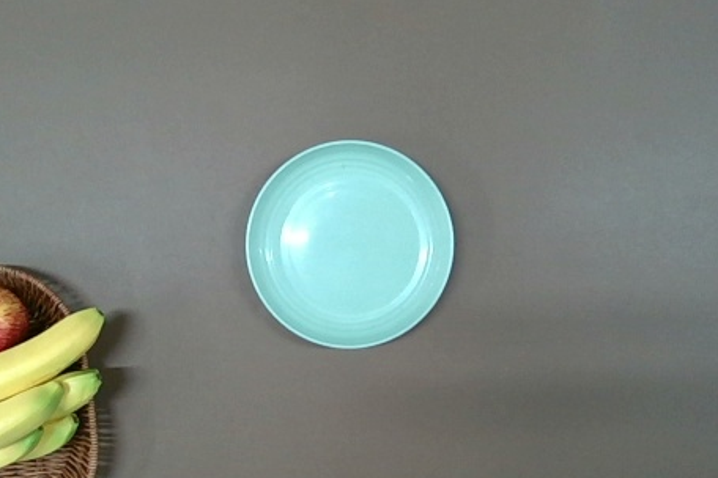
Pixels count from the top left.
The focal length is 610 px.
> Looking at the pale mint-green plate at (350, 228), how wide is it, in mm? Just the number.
198
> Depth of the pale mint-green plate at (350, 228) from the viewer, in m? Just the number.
0.602
